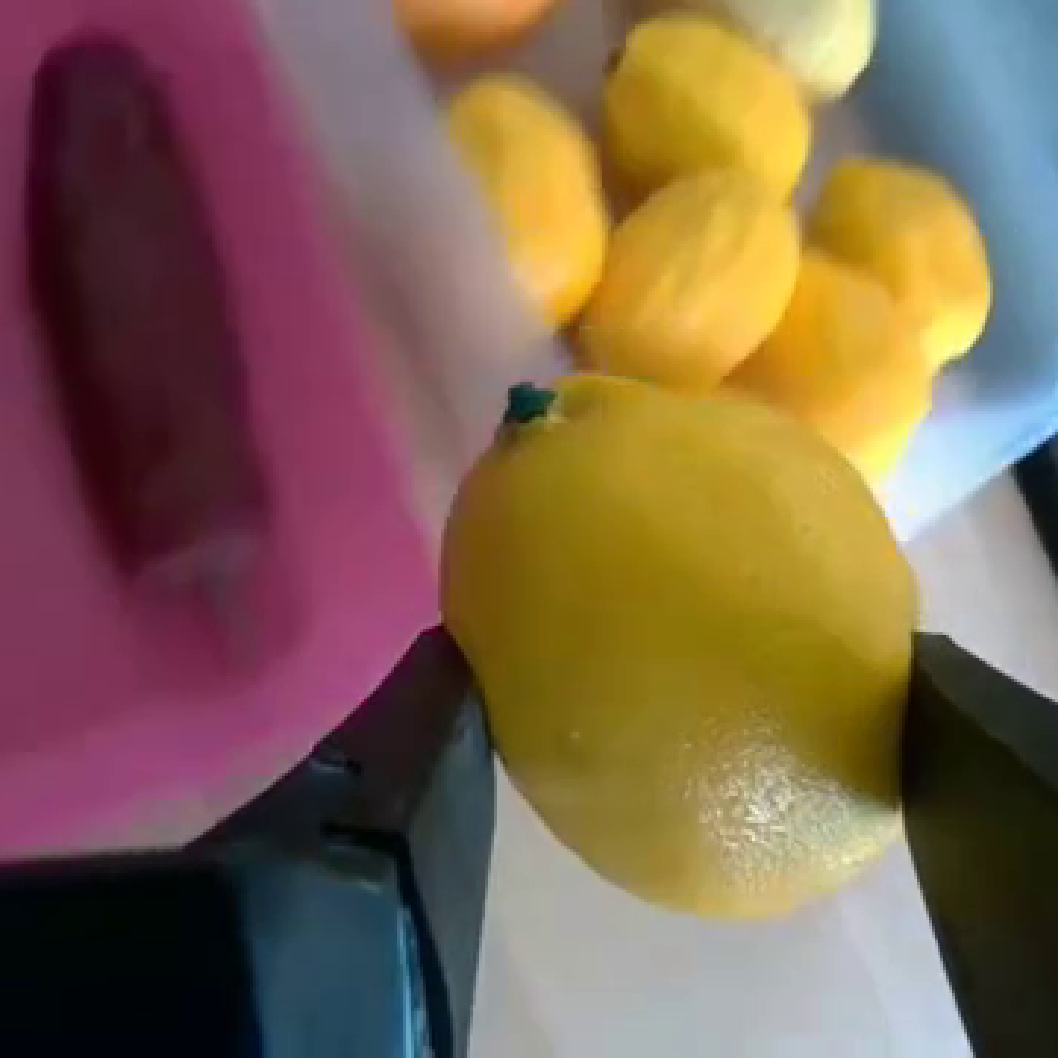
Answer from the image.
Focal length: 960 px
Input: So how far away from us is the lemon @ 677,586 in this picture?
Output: 8.8 centimetres
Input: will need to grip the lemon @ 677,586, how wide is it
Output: 4.6 centimetres
